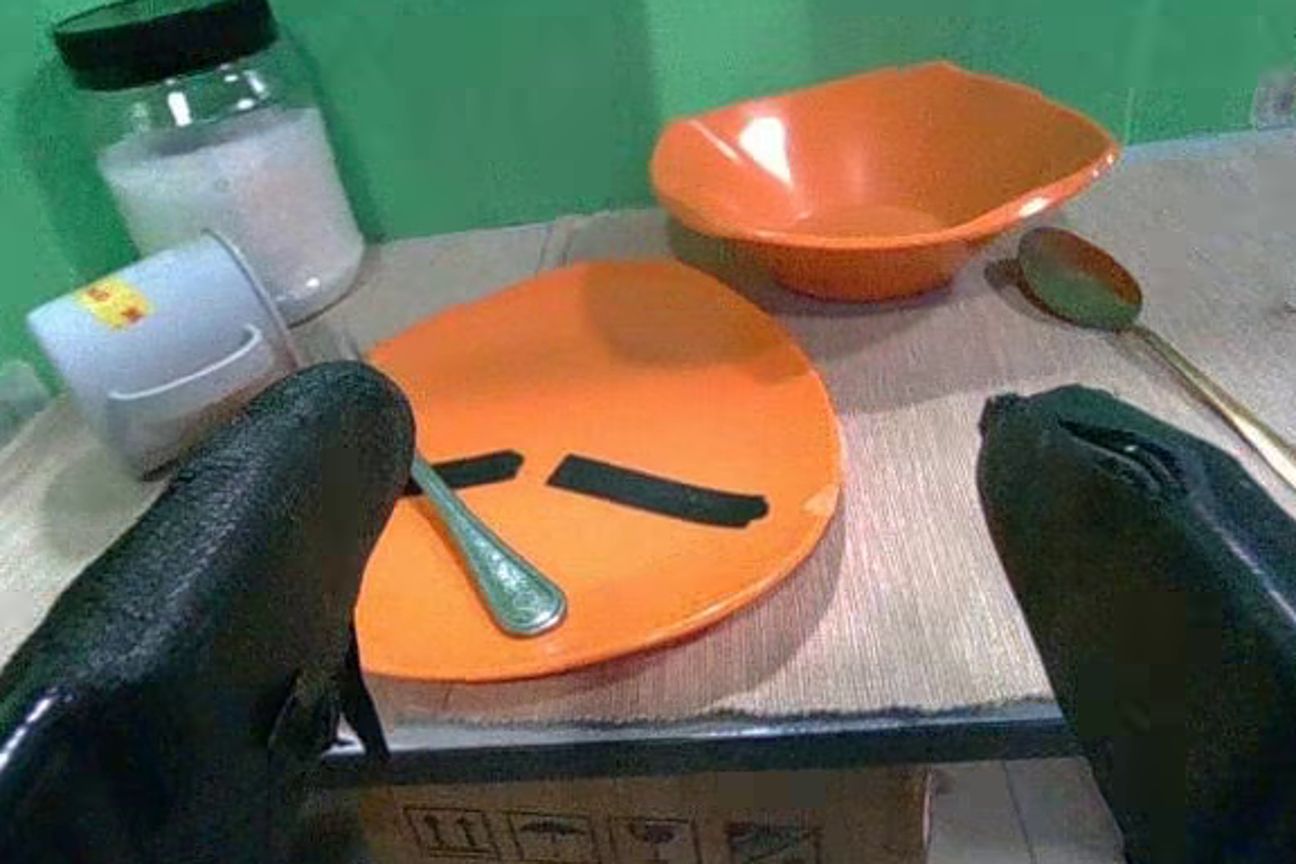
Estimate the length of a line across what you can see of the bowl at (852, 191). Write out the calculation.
Physical span ≈ 17.3 cm
Edges: (696, 229), (1105, 132)
Span in the image = sqrt((1105 - 696)^2 + (229 - 132)^2) = 420 px
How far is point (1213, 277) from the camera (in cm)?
39.1
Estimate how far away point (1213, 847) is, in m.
0.065
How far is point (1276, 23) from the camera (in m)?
0.460
